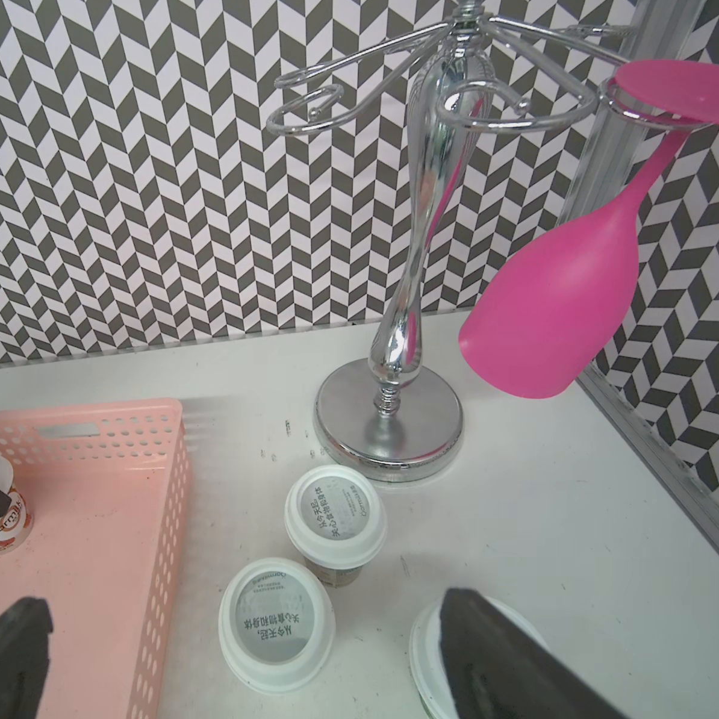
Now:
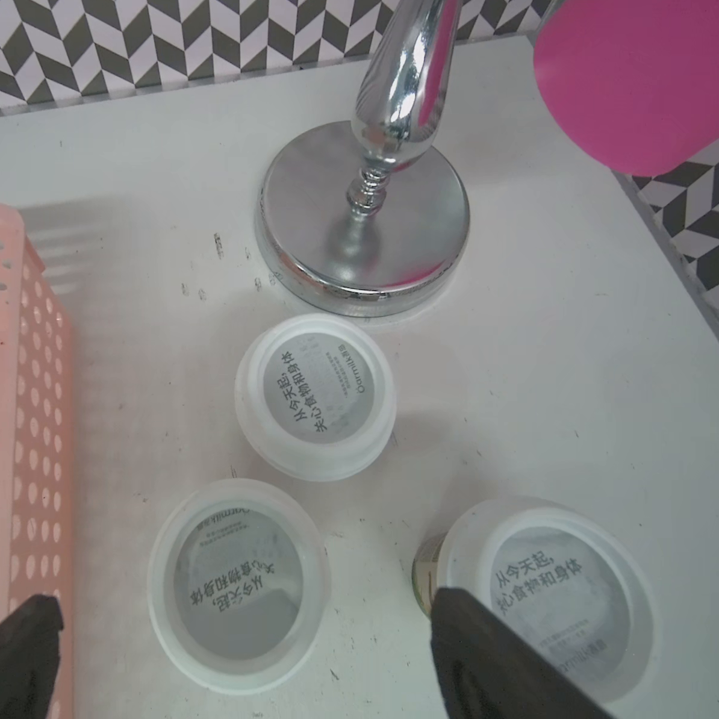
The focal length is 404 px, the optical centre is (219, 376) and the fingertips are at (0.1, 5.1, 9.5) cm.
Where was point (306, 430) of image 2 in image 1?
[326, 534]
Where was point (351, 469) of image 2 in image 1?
[354, 561]
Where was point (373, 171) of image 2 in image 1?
[386, 389]
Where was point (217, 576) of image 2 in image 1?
[262, 616]
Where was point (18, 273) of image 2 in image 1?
[175, 433]
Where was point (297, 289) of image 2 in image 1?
[338, 458]
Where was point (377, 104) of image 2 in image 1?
[381, 351]
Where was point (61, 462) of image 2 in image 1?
[174, 553]
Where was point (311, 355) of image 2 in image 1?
[333, 490]
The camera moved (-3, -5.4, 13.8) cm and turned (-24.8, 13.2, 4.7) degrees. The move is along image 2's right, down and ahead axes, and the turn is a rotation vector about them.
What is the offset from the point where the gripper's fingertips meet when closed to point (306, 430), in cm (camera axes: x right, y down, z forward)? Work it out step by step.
In image 1: (326, 534)
Lens distortion: small, but non-square pixels can throw off triangulation
Estimated depth ≈ 17.8 cm
Right of the camera ≈ 3.8 cm
Down from the camera ≈ 2.2 cm
Offset = (right, down, depth) − fingertips = (3.8, 2.2, 17.8) − (0.1, 5.1, 9.5) = (3.7, -2.9, 8.3) cm
Between the fingers? no
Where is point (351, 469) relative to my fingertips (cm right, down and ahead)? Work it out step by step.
In image 1: (354, 561)
Lens distortion: small, but non-square pixels can throw off triangulation
Estimated depth ≈ 17.3 cm
Right of the camera ≈ 5.6 cm
Down from the camera ≈ 3.7 cm
Offset = (right, down, depth) − fingertips = (5.6, 3.7, 17.3) − (0.1, 5.1, 9.5) = (5.5, -1.4, 7.8) cm
Between the fingers? no
